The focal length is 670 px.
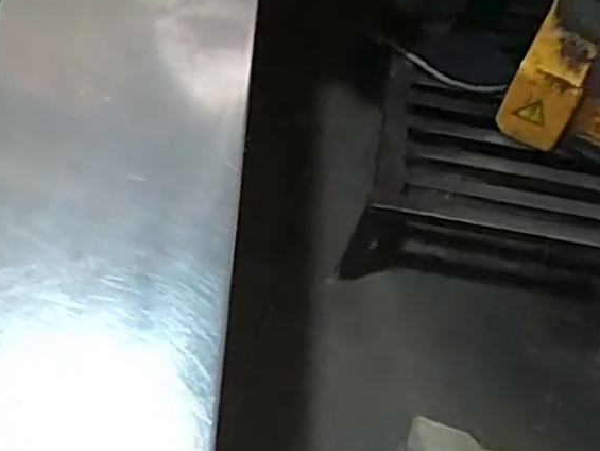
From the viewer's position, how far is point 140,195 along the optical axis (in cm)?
48.6

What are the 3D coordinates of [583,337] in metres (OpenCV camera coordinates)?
(0.517, 0.206, 1.287)

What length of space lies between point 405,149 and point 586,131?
0.939 feet

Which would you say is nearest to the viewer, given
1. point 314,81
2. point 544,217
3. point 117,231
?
point 117,231

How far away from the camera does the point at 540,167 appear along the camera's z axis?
1.16m

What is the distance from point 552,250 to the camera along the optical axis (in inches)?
49.75

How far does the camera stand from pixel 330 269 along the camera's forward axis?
1291mm

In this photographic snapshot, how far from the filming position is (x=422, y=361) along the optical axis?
4.201 feet

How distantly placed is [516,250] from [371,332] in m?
0.31

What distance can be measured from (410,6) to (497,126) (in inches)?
10.97

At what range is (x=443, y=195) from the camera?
3.627ft

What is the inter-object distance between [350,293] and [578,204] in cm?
42.0

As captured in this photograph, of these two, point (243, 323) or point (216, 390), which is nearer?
point (216, 390)

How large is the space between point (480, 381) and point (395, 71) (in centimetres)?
59.0

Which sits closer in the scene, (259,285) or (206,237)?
(206,237)

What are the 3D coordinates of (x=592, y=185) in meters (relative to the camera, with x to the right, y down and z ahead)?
(0.473, -0.065, 1.141)

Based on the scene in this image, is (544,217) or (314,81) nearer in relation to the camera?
(544,217)

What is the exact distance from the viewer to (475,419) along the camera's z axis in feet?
4.14

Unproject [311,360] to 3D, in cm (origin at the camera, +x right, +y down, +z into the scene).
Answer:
(1.9, 25.0, 125.5)

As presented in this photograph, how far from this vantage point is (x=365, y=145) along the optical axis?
4.212ft

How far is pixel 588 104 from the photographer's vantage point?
43.12 inches

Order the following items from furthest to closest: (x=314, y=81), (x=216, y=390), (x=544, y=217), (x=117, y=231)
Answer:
1. (x=314, y=81)
2. (x=544, y=217)
3. (x=117, y=231)
4. (x=216, y=390)

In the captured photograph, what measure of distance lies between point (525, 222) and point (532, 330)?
28.0 centimetres
